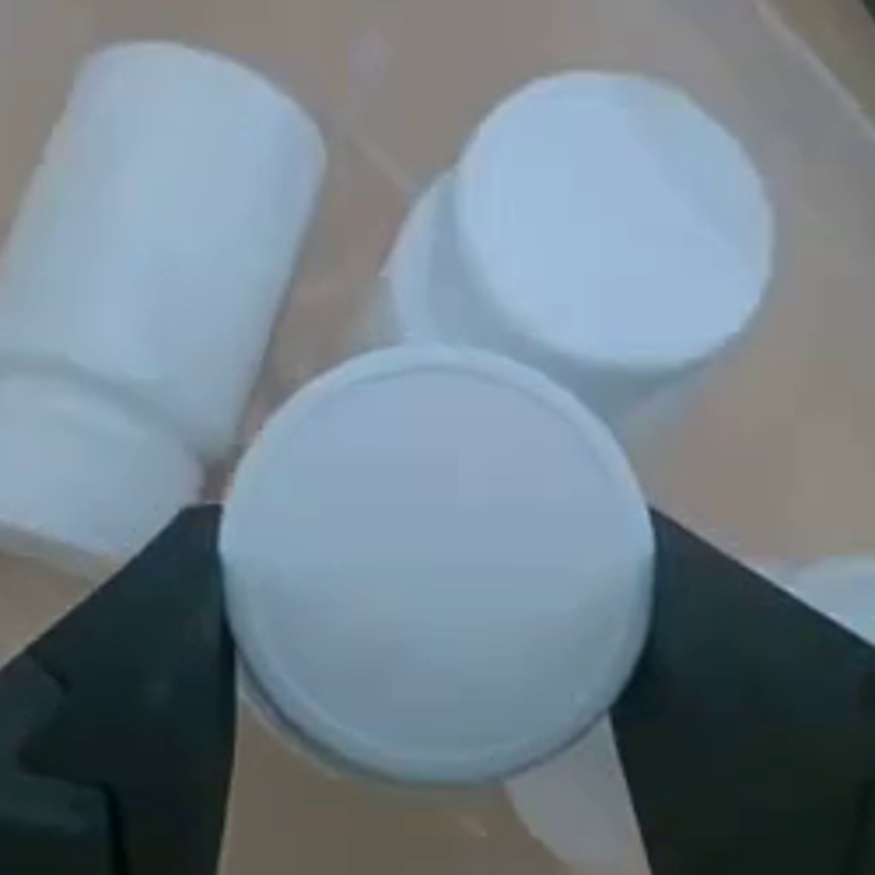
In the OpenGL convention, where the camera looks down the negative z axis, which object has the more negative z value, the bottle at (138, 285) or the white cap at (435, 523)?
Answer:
the bottle
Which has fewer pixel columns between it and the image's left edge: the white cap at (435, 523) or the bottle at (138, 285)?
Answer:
the bottle
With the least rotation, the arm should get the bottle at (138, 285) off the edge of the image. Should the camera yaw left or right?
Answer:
right
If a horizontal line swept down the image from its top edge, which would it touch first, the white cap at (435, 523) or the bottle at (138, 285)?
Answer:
the bottle
